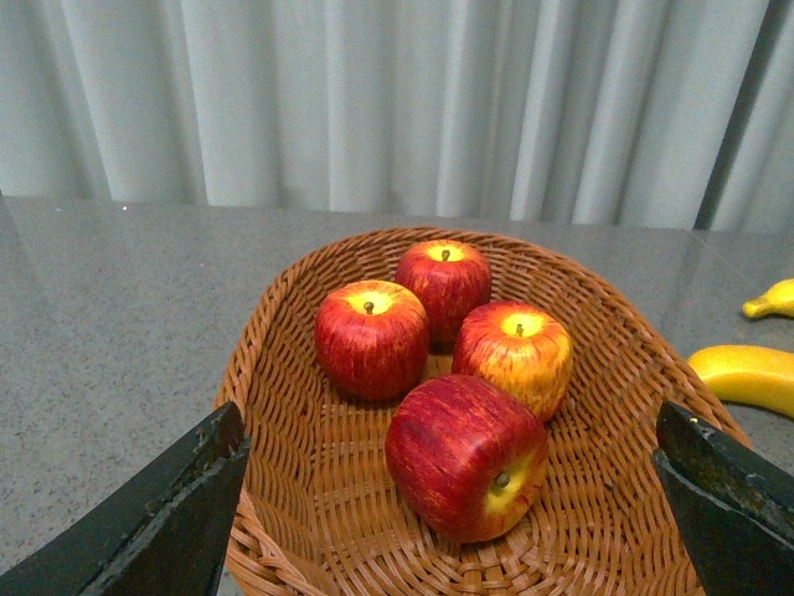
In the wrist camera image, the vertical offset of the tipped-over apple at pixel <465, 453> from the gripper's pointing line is 8.0 cm down.
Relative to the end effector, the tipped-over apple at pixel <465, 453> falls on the right.
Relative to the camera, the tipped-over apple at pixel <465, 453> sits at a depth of 19.7 cm.
